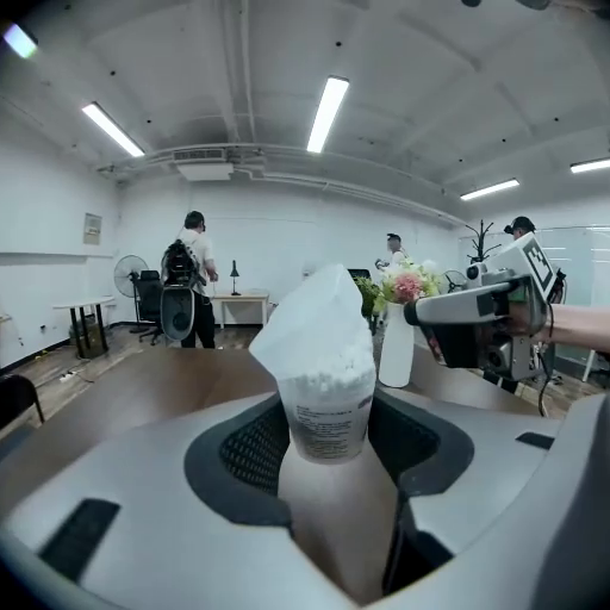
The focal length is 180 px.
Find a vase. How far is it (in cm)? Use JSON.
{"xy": [397, 356], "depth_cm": 43.9}
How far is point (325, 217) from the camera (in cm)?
329.5
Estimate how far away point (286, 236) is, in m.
3.146
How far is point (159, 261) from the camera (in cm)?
255.3
